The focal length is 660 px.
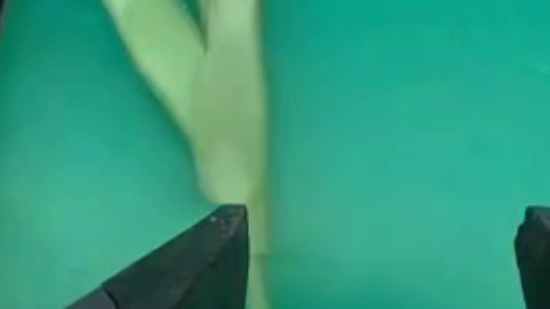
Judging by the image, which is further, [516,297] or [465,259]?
[465,259]

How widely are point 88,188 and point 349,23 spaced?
85 millimetres

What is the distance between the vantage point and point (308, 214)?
17.6 centimetres

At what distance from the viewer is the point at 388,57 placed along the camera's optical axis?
18.7 cm

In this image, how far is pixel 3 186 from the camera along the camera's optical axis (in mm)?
175

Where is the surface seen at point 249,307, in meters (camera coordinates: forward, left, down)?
(0.169, 0.006, 0.039)

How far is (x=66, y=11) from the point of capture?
0.615 ft

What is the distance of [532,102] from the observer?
18.5cm

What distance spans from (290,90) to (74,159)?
0.199ft

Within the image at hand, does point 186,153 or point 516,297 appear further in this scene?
point 186,153

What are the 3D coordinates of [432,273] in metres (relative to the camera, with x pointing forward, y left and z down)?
(0.173, -0.042, 0.031)

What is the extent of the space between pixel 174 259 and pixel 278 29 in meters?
0.12

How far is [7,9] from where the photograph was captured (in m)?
0.19

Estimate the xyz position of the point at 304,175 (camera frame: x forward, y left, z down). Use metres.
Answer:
(0.178, -0.008, 0.006)

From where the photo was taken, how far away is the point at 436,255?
17.4 centimetres

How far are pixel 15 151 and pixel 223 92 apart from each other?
58mm

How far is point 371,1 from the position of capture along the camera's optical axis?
0.19 meters

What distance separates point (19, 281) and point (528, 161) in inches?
5.44

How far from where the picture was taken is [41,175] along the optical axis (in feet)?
0.58
